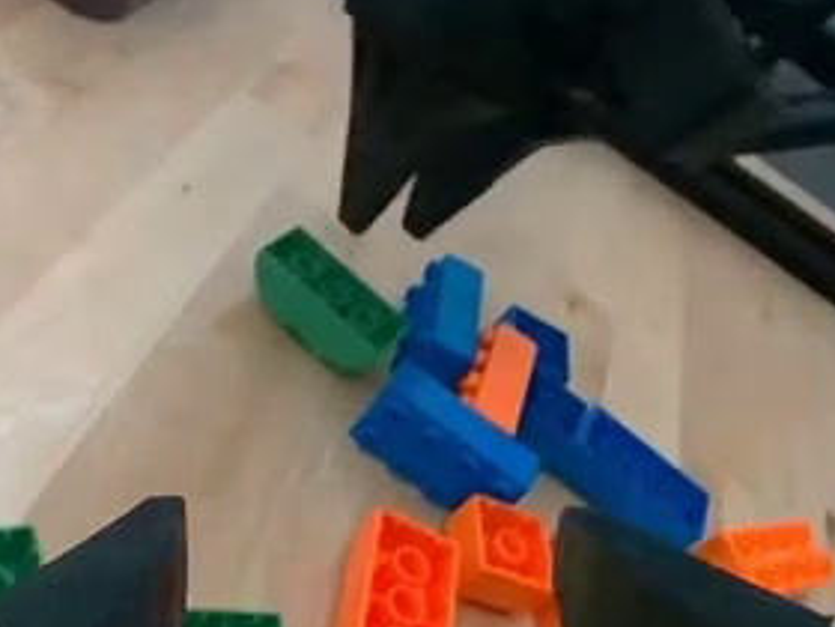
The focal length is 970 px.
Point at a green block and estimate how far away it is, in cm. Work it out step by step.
Pixel: (341, 320)
Opposite edges: (295, 338), (351, 273)
Span in the image = √((351 - 295)² + (338 - 273)²) = 86 px
Physical span ≈ 3.7 cm
Distance from the camera = focal length · physical span / span in the image = 970 · 3.7 / 86 = 41.7 cm
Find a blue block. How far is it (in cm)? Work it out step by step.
Pixel: (433, 440)
Opposite edges: (377, 399), (514, 500)
Span in the image = √((514 - 377)² + (500 - 399)²) = 170 px
Physical span ≈ 6.2 cm
Distance from the camera = focal length · physical span / span in the image = 970 · 6.2 / 170 = 35.4 cm
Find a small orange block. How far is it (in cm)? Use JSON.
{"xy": [499, 374], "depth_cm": 39.2}
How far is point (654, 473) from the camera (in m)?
0.411
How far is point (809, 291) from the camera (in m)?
0.697
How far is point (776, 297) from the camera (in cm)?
65.9
